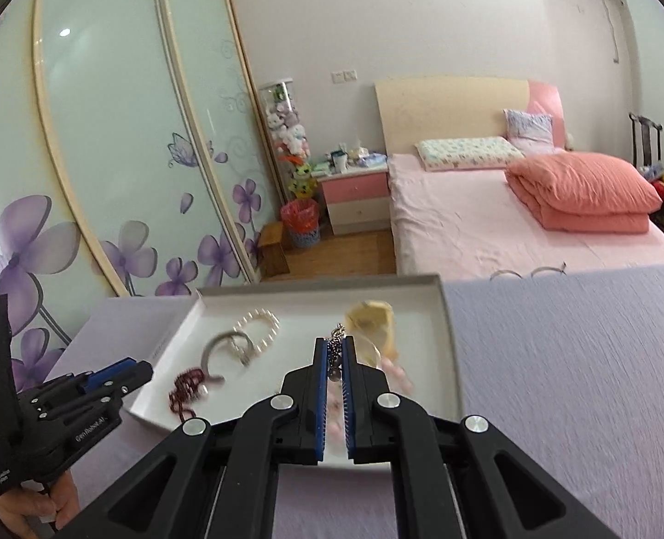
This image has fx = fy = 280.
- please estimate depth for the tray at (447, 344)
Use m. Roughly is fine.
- The tray at (447, 344) sits about 0.24 m away.
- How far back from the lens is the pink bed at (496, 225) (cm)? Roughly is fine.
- 97 cm.
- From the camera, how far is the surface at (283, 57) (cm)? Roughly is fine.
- Estimated at 165 cm.
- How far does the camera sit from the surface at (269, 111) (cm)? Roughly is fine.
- Approximately 173 cm.
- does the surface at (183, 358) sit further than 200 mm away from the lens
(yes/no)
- Yes
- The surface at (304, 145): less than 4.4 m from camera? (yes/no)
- Yes
